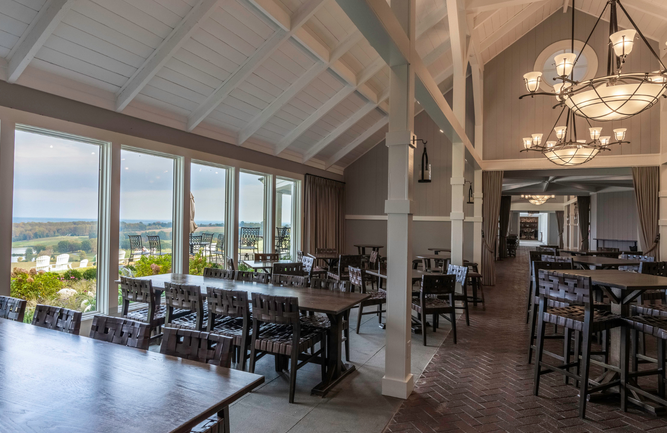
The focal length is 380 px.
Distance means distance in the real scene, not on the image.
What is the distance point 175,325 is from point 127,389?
2111 millimetres

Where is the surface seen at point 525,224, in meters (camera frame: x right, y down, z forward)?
(15.36, 0.64, 30.16)

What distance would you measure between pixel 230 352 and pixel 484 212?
7.88 m

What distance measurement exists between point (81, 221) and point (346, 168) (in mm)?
7293

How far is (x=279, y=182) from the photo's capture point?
863 centimetres

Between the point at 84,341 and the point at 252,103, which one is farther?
the point at 252,103

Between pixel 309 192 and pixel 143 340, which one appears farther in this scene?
pixel 309 192

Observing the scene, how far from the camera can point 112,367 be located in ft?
5.65

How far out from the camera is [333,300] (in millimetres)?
3242

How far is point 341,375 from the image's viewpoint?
325cm

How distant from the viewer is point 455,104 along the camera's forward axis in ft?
19.6

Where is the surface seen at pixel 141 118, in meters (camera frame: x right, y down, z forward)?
(-2.61, -1.32, 5.27)

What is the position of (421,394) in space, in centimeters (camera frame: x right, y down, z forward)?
(70, 141, 297)

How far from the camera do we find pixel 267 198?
325 inches

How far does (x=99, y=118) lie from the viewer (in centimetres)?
476

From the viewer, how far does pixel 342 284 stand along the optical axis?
3.65 m

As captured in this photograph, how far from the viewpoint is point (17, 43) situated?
149 inches

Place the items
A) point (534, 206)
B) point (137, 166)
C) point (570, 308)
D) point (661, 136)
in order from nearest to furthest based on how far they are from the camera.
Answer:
1. point (570, 308)
2. point (137, 166)
3. point (661, 136)
4. point (534, 206)

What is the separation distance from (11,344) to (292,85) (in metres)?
5.27

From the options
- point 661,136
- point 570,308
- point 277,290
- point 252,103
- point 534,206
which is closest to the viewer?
point 570,308

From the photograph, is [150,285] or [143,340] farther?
[150,285]

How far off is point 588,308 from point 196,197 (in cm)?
553

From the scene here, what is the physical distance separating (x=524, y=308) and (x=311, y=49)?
17.0 feet
